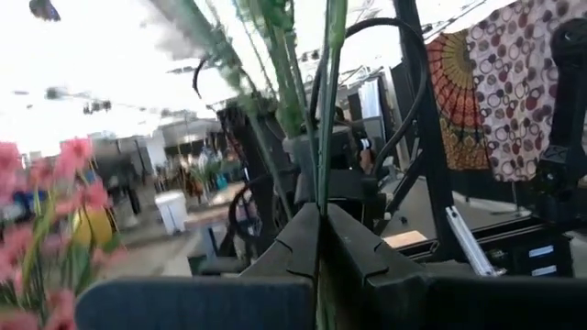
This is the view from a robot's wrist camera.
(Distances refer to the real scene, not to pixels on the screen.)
- pixel (135, 175) / pixel (372, 262) distance: 18.5 feet.
- pixel (298, 258) / pixel (503, 100) distance: 10.3 feet.
- pixel (418, 250) / pixel (530, 43) distance: 8.2 feet.
- distance camera to pixel (372, 262): 0.2 feet.
- pixel (530, 43) camera range: 7.4 feet.
- sensor-to-pixel (503, 100) distance: 8.4 feet.
